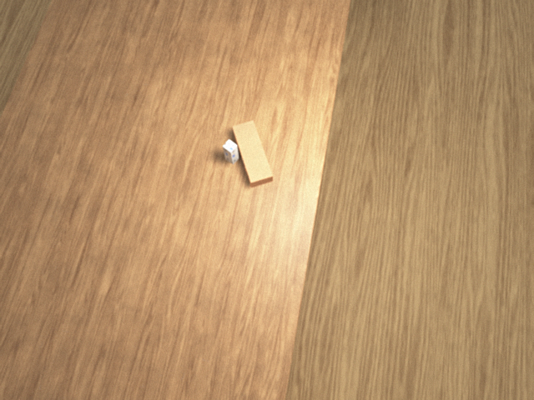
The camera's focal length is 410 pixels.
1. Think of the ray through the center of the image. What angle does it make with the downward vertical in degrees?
18 deg.
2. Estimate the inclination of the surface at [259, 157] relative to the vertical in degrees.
90 deg.
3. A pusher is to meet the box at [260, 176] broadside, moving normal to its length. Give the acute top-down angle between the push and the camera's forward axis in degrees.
72 deg.
